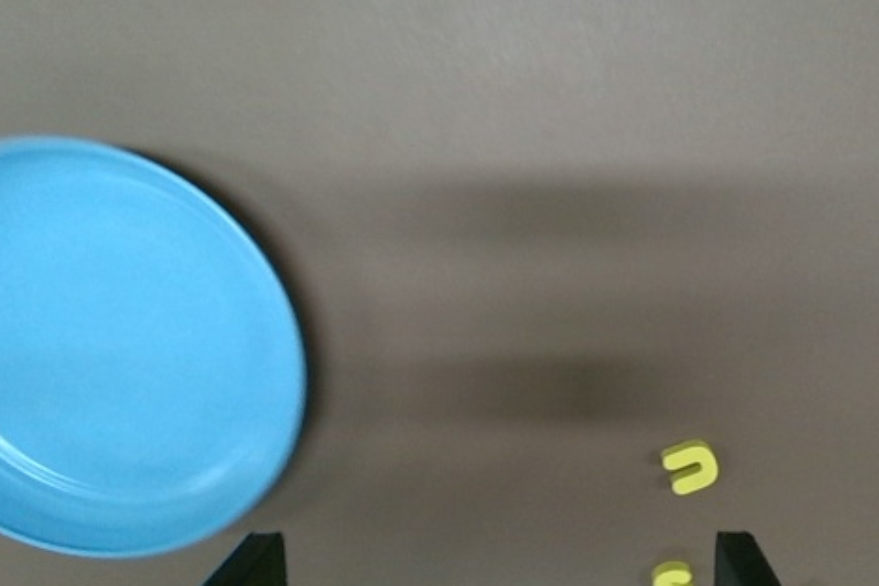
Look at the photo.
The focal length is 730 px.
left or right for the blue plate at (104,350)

Left, as far as I can tell.

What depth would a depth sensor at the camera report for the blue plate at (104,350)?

I'd estimate 0.344 m.

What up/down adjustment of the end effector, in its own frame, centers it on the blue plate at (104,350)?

Move 0.010 m up.

